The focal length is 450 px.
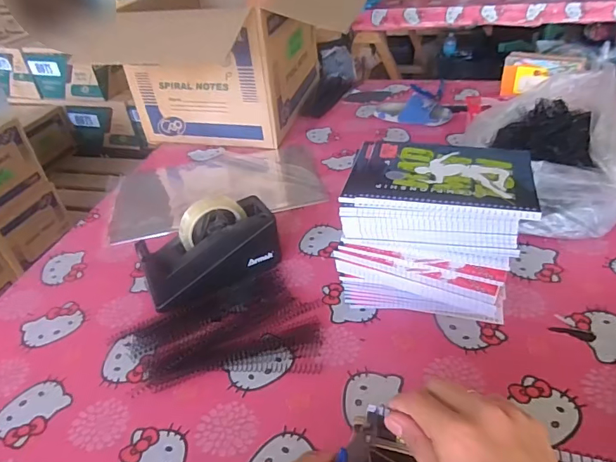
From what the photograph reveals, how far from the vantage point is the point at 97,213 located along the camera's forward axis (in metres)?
0.88

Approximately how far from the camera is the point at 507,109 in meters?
0.75

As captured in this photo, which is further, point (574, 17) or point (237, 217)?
point (574, 17)

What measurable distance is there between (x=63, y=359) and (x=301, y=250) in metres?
0.37

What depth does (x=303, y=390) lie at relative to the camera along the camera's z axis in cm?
53.5

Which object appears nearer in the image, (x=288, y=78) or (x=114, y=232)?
(x=114, y=232)

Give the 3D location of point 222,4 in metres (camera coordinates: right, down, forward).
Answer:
(-0.248, -0.655, 1.294)

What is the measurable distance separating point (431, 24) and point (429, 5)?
10.3 centimetres

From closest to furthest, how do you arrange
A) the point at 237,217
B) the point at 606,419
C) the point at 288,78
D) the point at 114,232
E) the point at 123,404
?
the point at 606,419, the point at 123,404, the point at 237,217, the point at 114,232, the point at 288,78

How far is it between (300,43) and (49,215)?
1541 millimetres

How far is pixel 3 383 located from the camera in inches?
22.83

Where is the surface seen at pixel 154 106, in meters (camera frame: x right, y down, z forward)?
(-0.367, -0.299, 1.074)

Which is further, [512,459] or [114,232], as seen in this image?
[114,232]

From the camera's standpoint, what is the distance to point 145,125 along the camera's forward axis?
111.4 centimetres

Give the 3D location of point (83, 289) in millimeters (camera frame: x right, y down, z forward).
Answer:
(-356, 93, 712)

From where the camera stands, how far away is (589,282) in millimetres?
635

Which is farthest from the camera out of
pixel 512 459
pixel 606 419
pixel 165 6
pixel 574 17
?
pixel 574 17

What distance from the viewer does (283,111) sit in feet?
3.45

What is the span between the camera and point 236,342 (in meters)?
0.59

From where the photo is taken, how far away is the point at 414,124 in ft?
3.45

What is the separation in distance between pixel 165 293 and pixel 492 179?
450mm

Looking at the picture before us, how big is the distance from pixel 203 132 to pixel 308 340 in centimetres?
65.6

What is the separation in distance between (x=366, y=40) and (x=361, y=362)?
199.7 centimetres
